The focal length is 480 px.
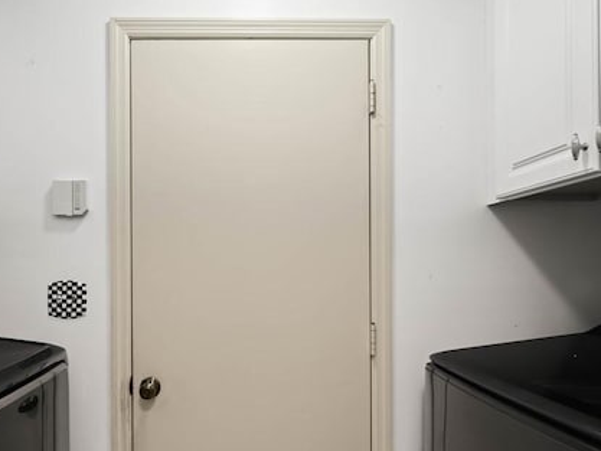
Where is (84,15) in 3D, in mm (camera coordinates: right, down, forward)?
(-658, -633, 1469)

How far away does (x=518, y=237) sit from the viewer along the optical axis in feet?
5.16

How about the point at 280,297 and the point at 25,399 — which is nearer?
the point at 25,399

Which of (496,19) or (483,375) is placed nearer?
(483,375)

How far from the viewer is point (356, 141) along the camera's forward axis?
151cm

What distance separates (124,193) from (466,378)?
1.07 m

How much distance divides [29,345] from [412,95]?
1.34 metres

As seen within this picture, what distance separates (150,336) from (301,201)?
608 mm

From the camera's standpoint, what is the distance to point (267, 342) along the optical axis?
1418 mm

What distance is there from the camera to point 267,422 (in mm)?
1395

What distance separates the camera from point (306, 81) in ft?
4.92

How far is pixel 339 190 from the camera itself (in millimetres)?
1482

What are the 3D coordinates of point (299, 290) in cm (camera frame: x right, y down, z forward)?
(-1, 20, 144)

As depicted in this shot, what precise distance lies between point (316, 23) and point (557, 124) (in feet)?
2.37

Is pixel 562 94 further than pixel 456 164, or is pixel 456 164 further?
pixel 456 164

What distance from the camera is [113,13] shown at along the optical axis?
1476mm

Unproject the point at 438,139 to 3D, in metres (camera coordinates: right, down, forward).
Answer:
(0.42, -0.26, 1.56)

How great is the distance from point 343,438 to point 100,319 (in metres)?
0.82

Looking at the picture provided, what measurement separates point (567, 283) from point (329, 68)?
0.99 m

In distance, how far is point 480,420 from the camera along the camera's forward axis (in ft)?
3.71

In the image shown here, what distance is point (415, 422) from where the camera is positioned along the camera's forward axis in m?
1.47
